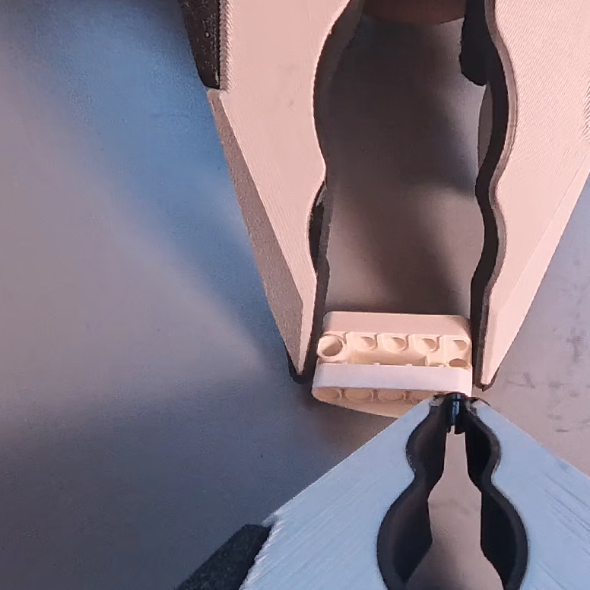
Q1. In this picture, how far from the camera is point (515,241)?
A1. 0.143 meters

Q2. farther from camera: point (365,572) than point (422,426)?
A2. No

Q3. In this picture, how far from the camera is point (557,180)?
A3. 0.139 meters

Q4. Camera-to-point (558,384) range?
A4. 0.162 meters

